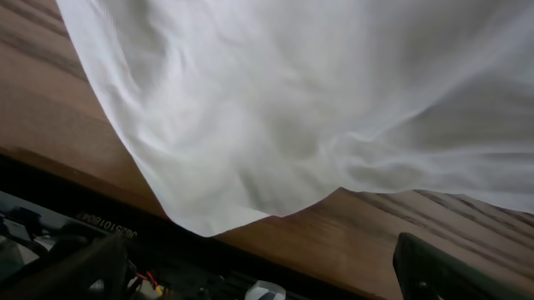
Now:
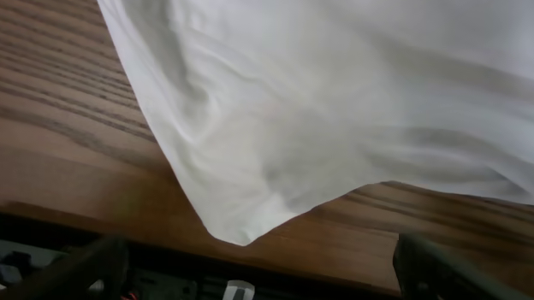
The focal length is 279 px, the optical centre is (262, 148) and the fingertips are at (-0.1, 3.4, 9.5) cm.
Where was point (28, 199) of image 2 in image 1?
[40, 149]
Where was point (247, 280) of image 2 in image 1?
[277, 283]
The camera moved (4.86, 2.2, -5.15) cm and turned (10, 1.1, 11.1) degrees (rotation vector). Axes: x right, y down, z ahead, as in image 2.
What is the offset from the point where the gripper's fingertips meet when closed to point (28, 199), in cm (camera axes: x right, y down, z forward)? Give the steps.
Match in image 1: (40, 149)
Lens distortion: small
Without the rotation = (40, 149) rotated by (-10, -1.1, -11.1) degrees = (34, 244)
Parallax in y = 244 − 199 = 45 px
Pixels from centre = 244 − 148 = 96 px
Depth = (focal length × move down − pixels from centre × move ahead) / parallax = (279 × 2.2 − 96 × (-5.15)) / 45 = (613.8 − (-494.4)) / 45 = 1108.2 / 45 = 24.6 cm
Right of the camera ≈ -20.9 cm
Down from the camera ≈ 4.6 cm
From the fingertips = (right, down, depth) − fingertips = (-20.9, 4.6, 24.6) − (-0.1, 3.4, 9.5) = (-20.8, 1.2, 15.1) cm
Is that point where the fingertips would close? no
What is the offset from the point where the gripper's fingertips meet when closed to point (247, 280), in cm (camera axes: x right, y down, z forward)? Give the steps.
Match in image 1: (277, 283)
Lens distortion: small
Without the rotation = (277, 283) rotated by (-10, -1.1, -11.1) degrees = (306, 343)
Parallax in y = 343 − 280 = 63 px
Pixels from centre = 343 − 148 = 195 px
Depth = (focal length × move down − pixels from centre × move ahead) / parallax = (279 × 2.2 − 195 × (-5.15)) / 63 = (613.8 − (-1004.25)) / 63 = 1618.05 / 63 = 25.7 cm
Right of the camera = (x − centre x) × depth / focal length = (247 − 262) × 25.7 / 279 = -1.4 cm
Down from the camera = (y − centre y) × depth / focal length = (280 − 148) × 25.7 / 279 = 12.2 cm
From the fingertips = (right, down, depth) − fingertips = (-1.4, 12.2, 25.7) − (-0.1, 3.4, 9.5) = (-1.3, 8.8, 16.2) cm
Is that point where the fingertips would close? no
